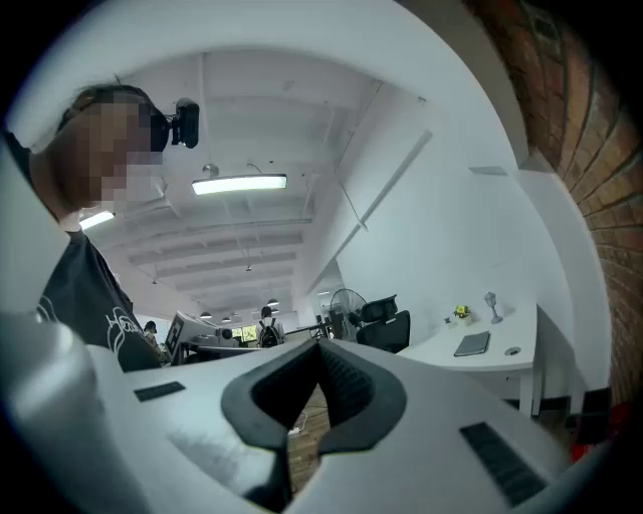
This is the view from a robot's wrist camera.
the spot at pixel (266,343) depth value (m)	1.86
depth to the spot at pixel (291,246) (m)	4.44
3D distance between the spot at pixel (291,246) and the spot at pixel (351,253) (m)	2.58
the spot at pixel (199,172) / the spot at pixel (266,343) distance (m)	2.73
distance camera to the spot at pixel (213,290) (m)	4.66
